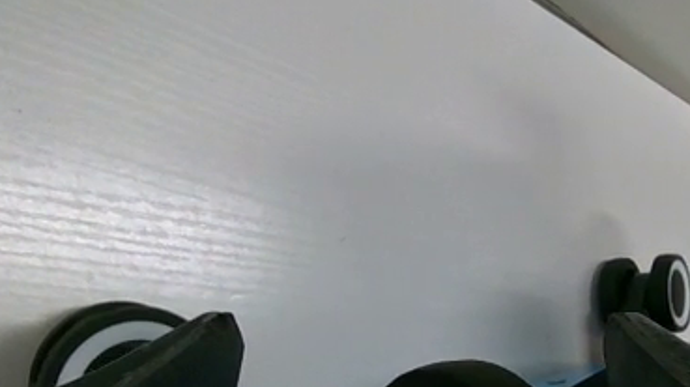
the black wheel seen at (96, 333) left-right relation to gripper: left
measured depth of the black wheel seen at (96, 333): 23 cm
